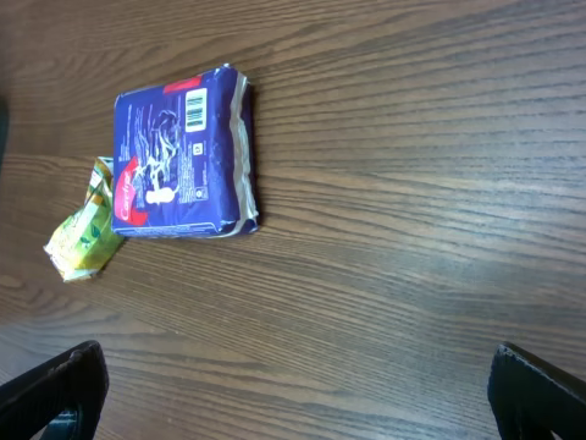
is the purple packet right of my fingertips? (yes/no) No.
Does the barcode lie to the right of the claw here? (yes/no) No.
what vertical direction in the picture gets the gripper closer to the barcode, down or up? Up.
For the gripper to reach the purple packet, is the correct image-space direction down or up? Up.
